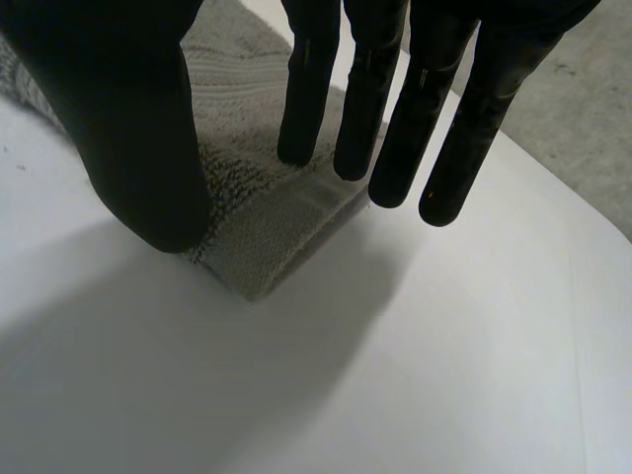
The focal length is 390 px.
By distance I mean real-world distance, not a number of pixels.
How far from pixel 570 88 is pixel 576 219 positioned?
0.627 feet

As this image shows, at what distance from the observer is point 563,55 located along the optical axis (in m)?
0.52

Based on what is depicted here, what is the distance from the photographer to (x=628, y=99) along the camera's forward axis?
0.50 meters

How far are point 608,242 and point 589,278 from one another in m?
0.15

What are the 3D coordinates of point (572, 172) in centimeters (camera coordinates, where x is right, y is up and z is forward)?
(37.8, 8.9, 56.1)

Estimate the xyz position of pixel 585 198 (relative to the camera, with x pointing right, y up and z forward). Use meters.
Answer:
(0.400, 0.051, 0.565)

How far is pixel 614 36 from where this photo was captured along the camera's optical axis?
48.5 cm

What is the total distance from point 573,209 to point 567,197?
0.113 ft

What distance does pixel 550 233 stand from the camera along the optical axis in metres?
0.40

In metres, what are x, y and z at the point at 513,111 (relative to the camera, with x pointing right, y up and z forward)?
(0.295, 0.180, 0.567)

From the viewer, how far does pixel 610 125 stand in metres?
0.52

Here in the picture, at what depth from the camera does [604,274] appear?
0.41 meters

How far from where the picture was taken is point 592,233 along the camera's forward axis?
1.538 ft

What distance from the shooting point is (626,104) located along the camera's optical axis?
1.651 feet

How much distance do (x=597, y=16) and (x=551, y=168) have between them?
19.7cm

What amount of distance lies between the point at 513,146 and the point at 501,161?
106mm

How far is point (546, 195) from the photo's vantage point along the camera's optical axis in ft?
1.55
